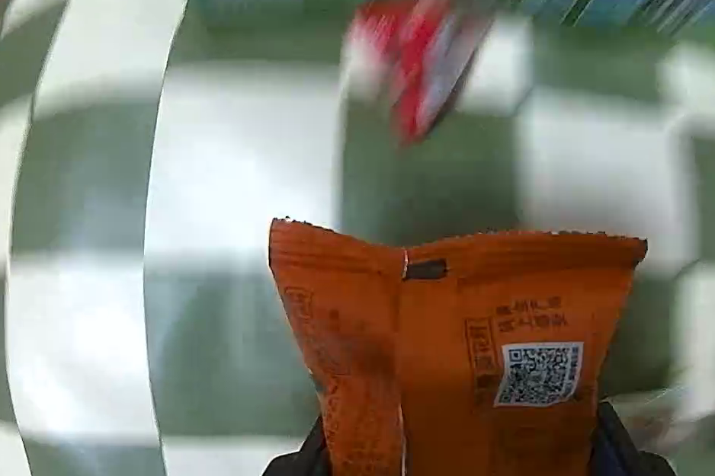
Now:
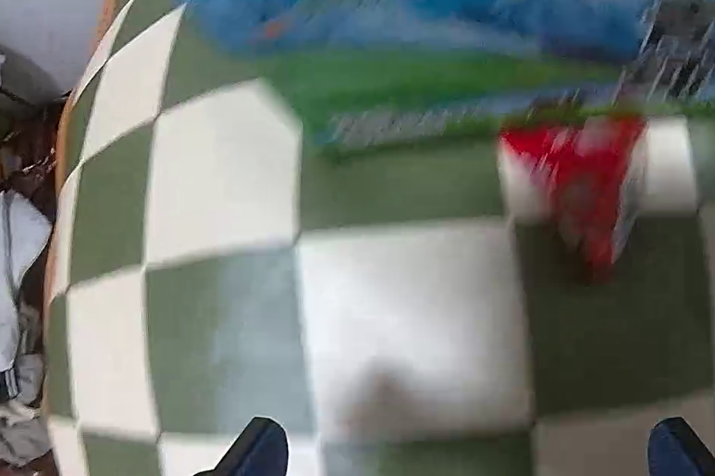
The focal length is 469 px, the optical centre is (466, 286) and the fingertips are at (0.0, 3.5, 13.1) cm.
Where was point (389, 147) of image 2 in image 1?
[256, 17]
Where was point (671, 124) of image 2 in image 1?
[515, 23]
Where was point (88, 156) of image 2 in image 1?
[8, 22]
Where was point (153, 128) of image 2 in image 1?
out of view
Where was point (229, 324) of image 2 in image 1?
[92, 164]
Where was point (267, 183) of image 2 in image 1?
[151, 43]
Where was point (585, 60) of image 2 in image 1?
out of view
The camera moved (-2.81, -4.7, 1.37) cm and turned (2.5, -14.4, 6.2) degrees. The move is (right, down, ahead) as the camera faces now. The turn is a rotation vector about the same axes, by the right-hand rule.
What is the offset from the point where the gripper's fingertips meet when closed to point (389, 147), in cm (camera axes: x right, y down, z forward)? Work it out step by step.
Match in image 1: (256, 17)
Lens distortion: too large to triangulate
Depth ≈ 17.2 cm
Right of the camera ≈ -3.0 cm
Down from the camera ≈ -5.3 cm
Offset = (right, down, depth) - fingertips = (-3.0, -5.3, 17.2) - (0.0, 3.5, 13.1) = (-3.0, -8.8, 4.1) cm
Would the fingertips close on that exact spot? no
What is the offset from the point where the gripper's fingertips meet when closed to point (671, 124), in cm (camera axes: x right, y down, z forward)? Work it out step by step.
Match in image 1: (515, 23)
Lens distortion: too large to triangulate
Depth ≈ 17.0 cm
Right of the camera ≈ 8.3 cm
Down from the camera ≈ -6.6 cm
Offset = (right, down, depth) - fingertips = (8.3, -6.6, 17.0) - (0.0, 3.5, 13.1) = (8.3, -10.1, 3.9) cm
Would the fingertips close on that exact spot? no
